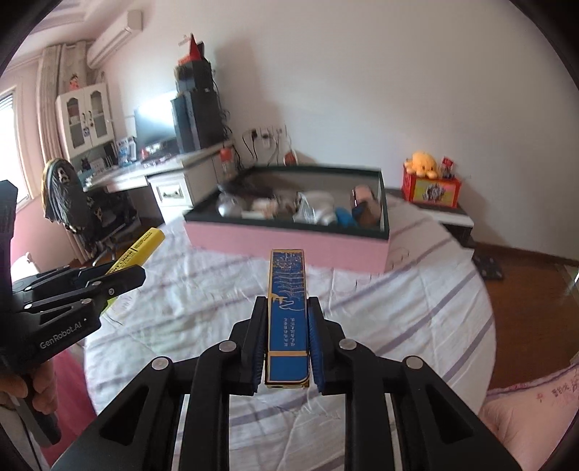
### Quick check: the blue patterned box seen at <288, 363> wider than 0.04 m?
no

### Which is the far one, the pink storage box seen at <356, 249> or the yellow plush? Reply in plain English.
That's the yellow plush.

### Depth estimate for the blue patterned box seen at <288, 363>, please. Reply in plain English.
It's about 0.084 m away.

